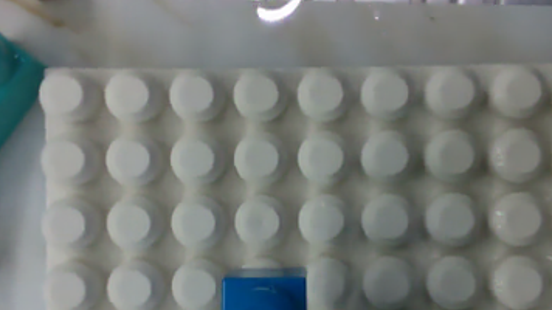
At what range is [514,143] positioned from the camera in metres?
0.342

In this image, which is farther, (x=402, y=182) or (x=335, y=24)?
(x=335, y=24)

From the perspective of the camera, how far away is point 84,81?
0.346m

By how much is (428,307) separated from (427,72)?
0.117 m

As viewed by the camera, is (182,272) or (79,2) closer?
(182,272)

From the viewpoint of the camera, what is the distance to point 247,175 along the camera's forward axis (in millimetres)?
345

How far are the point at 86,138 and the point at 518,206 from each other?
0.709ft

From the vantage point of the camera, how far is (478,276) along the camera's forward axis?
1.132 feet

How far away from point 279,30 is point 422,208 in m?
0.126

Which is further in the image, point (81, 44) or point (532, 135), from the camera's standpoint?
point (81, 44)

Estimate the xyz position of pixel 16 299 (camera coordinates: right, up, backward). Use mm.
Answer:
(-142, -79, -381)

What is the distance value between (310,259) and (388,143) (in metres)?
0.070

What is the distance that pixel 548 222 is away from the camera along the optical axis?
1.138 feet

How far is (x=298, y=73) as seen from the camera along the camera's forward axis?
352mm

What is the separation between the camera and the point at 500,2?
1.292ft

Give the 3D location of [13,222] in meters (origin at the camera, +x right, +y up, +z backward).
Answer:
(-0.144, -0.037, -0.383)

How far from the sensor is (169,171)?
0.352 meters

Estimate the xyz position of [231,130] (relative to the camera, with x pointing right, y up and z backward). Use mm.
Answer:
(-22, 12, -352)

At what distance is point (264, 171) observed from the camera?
0.344 meters

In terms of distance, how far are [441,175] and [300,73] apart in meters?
0.086

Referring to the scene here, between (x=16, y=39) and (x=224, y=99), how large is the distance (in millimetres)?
129
